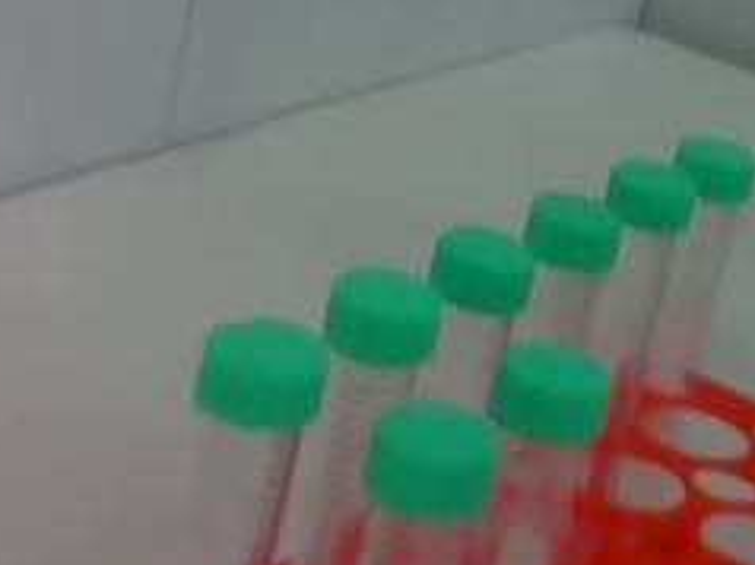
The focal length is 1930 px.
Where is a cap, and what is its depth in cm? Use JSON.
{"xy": [429, 468], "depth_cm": 30.0}
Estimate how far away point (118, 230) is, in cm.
63.2
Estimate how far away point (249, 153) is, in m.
0.723
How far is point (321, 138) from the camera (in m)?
0.755
